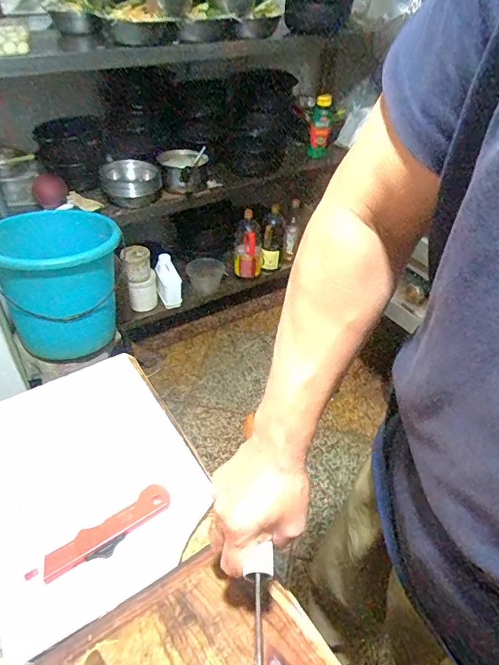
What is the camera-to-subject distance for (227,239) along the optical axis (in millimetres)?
1899

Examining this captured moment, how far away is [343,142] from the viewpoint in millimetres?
1903

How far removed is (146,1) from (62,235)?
0.644m

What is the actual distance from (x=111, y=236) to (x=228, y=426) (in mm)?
791

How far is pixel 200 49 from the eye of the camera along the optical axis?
1287 millimetres

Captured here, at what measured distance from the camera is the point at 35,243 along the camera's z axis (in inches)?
40.51

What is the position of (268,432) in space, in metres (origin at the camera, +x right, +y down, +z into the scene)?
(0.016, 0.089, 0.395)

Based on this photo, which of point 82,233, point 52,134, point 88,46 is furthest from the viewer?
point 52,134

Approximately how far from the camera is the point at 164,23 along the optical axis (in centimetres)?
121.8

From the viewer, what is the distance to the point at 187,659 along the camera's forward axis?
16.49 inches

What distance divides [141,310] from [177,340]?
26.2 centimetres

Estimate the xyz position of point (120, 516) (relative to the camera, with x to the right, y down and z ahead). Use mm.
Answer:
(-154, 221, 521)

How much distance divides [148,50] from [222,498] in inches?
50.19

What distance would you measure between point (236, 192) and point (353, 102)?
58.0 centimetres

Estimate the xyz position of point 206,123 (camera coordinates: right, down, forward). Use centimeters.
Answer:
(-15.3, -73.7, 159.0)

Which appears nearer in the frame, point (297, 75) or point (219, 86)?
point (219, 86)

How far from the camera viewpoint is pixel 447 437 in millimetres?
290

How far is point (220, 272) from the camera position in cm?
189.4

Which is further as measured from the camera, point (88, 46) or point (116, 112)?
point (116, 112)

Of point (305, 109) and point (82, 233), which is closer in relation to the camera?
point (82, 233)

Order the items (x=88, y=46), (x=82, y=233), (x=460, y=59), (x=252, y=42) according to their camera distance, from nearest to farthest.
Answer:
(x=460, y=59), (x=82, y=233), (x=88, y=46), (x=252, y=42)

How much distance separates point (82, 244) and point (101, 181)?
1.656ft

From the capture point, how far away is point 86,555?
48.9 centimetres
